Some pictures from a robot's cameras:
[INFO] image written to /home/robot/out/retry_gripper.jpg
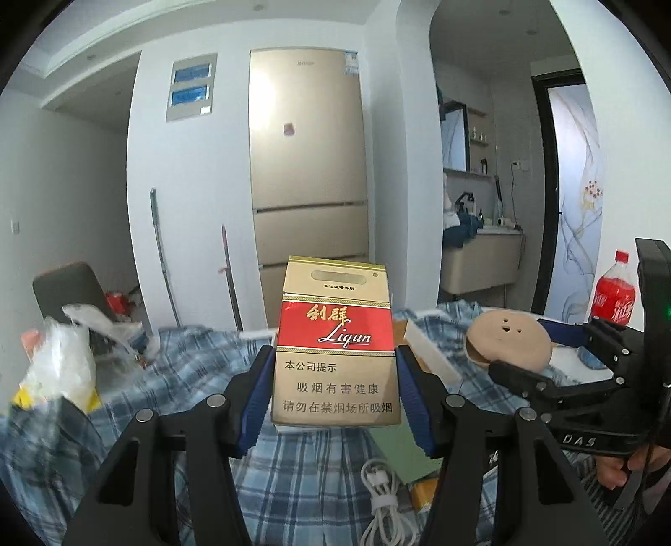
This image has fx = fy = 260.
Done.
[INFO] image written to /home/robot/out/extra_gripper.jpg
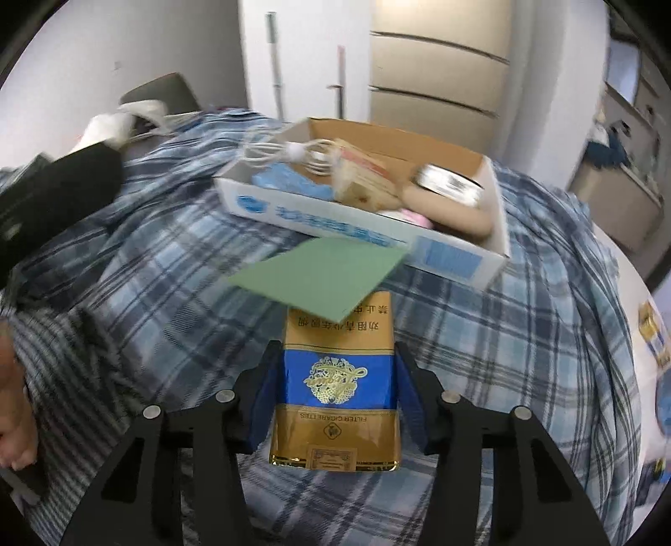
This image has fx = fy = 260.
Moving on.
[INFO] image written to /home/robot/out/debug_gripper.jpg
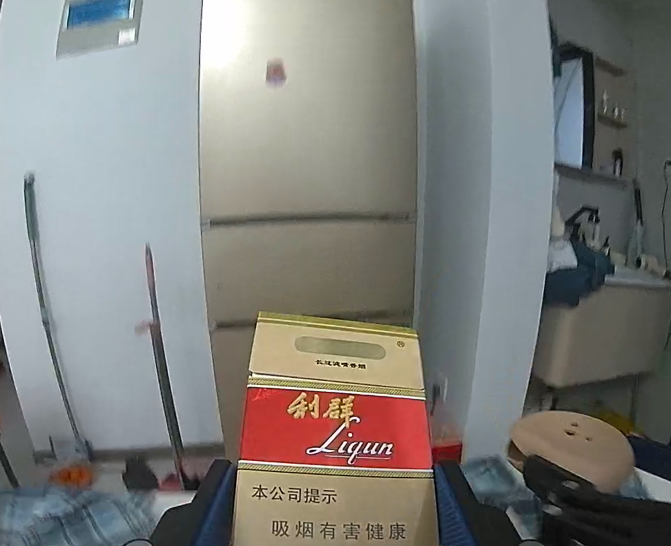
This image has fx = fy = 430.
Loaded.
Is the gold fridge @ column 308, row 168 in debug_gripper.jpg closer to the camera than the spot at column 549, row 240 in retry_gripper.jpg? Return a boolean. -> True
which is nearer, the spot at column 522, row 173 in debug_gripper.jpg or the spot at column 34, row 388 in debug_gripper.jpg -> The spot at column 522, row 173 in debug_gripper.jpg
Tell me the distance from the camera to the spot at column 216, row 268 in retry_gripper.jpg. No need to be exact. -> About 1.5 m
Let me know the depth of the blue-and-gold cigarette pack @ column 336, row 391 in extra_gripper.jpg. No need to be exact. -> About 0.1 m
